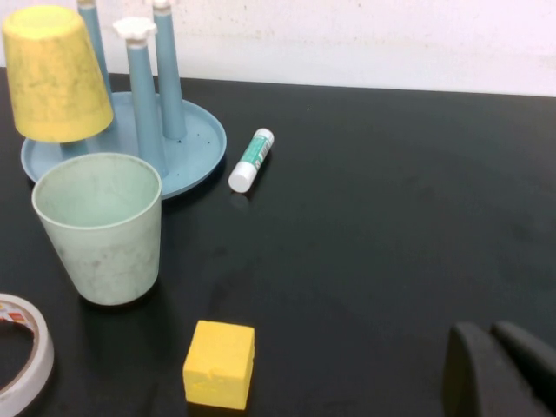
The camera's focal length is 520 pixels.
Is the cup seen at <97, 204> more than 0.1 meters in width? Answer: No.
How far away does the cup seen at <97, 204> sit from the point where this was shot (metres)? Answer: About 0.353 meters.
What is the longest dimension of the cup seen at <97, 204> (metres)? Answer: About 0.099 meters.
